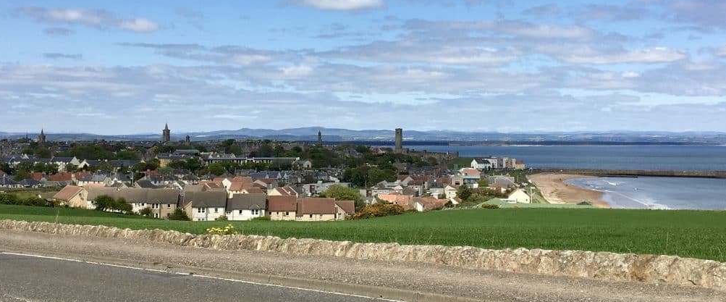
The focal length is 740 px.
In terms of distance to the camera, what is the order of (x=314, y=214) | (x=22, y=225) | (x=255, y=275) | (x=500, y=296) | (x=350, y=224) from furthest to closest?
(x=314, y=214)
(x=350, y=224)
(x=22, y=225)
(x=255, y=275)
(x=500, y=296)

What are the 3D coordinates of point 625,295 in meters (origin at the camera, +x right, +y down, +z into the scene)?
(4.06, 2.23, 11.43)

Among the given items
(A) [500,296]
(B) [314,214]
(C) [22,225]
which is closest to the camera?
(A) [500,296]

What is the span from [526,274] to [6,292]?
893 cm

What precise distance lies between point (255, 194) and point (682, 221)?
45.7 meters

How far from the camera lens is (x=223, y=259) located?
1561 cm

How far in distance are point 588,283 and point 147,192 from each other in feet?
234

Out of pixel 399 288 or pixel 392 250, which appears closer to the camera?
pixel 399 288

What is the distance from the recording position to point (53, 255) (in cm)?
1722

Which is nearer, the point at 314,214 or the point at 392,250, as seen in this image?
the point at 392,250

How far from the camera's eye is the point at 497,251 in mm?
13874

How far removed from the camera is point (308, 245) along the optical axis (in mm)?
16180

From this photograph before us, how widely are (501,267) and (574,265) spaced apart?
4.53 feet

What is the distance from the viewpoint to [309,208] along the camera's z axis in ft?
220

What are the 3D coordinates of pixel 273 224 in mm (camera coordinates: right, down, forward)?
(-3552, 2923, 29223)

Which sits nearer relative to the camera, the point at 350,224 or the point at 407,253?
the point at 407,253

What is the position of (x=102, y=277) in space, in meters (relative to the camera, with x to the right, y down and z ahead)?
(-4.90, 2.38, 13.91)

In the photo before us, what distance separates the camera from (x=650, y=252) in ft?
52.7

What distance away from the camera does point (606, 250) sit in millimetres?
16167

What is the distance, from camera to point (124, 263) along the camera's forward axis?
15831mm

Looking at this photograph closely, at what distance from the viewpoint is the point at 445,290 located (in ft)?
39.7

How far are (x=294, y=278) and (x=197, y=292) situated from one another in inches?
69.6

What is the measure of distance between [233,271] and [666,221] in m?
25.8
